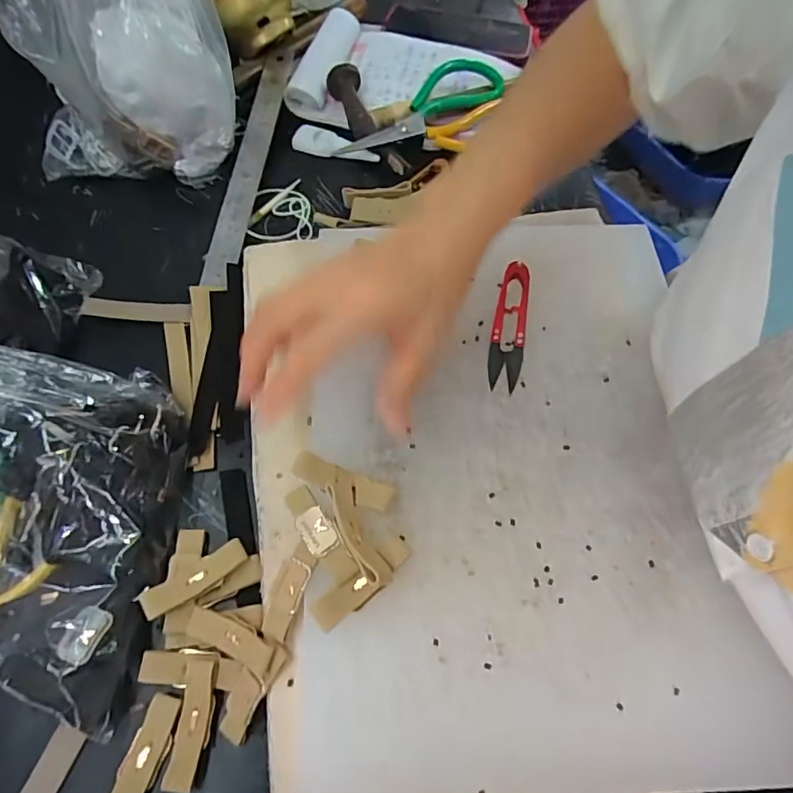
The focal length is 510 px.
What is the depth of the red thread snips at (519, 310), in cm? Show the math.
Edge pixels: (512, 261), (494, 389)
True size ≈ 8.9 cm
Size in pixels = √((512 - 494)² + (389 - 261)²) = 129 px
Distance = focal length × true size / size in pixels = 510 × 8.9 / 129 = 35.2 cm
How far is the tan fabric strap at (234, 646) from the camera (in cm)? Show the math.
Edge pixels: (190, 614), (271, 662)
True size ≈ 5.2 cm
Size in pixels = √((271 - 190)² + (662 - 614)²) = 94 px
Distance = focal length × true size / size in pixels = 510 × 5.2 / 94 = 28.2 cm
